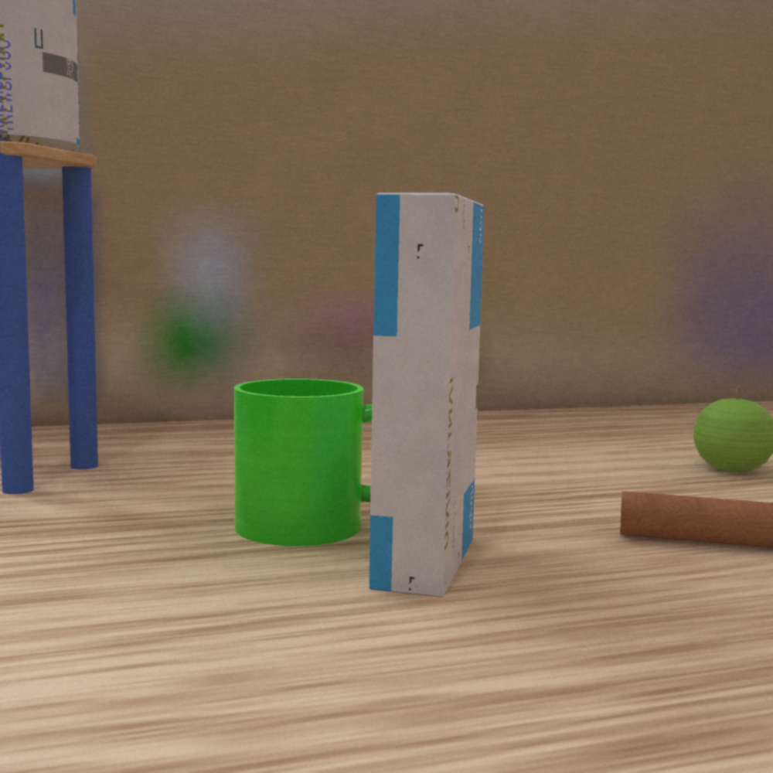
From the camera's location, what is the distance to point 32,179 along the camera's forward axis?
0.795 m

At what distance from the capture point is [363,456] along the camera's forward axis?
2.392ft

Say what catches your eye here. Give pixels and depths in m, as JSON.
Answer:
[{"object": "mug", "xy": [298, 461], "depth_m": 0.496}]

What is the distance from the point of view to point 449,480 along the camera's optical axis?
1.411 ft

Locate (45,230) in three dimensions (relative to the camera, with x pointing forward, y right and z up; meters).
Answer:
(0.804, -0.296, 0.135)

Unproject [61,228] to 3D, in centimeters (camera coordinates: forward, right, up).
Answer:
(80.7, -28.4, 13.8)

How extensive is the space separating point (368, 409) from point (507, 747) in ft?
0.837

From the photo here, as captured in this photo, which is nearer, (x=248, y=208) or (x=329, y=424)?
(x=329, y=424)

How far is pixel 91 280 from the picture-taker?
2.147 ft

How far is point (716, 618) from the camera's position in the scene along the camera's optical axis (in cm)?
41.3

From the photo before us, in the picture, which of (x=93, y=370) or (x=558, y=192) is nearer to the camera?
(x=93, y=370)

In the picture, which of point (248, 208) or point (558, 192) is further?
point (558, 192)

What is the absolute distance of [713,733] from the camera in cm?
31.2

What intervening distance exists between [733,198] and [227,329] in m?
0.569

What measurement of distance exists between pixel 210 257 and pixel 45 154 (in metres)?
0.270

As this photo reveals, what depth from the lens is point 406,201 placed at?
1.345 feet

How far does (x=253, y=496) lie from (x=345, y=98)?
49.0 cm

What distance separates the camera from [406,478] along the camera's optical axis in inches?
16.82
